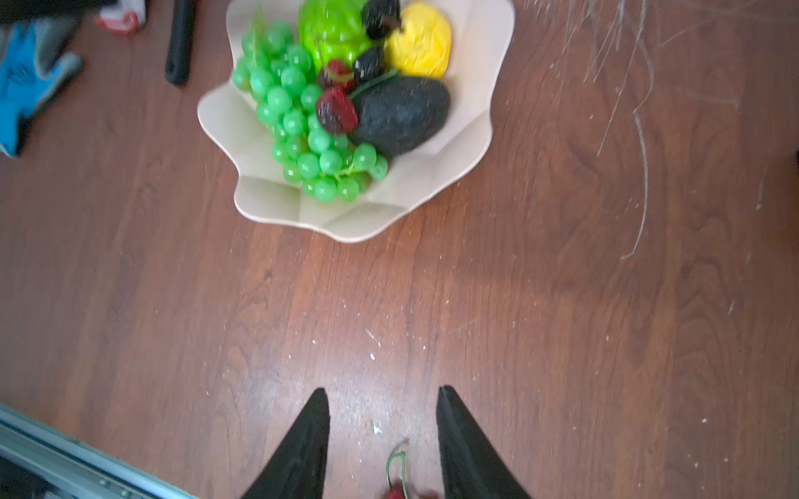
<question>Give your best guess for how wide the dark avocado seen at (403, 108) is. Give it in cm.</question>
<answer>6.7 centimeters</answer>
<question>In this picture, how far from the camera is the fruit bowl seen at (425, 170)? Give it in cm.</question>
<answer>22.5 centimeters</answer>
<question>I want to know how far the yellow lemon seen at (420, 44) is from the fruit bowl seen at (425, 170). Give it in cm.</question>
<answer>8.6 centimeters</answer>
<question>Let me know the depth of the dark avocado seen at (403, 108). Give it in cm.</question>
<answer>20.6 centimeters</answer>
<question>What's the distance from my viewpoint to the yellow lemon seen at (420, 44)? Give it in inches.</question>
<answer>8.2 inches</answer>
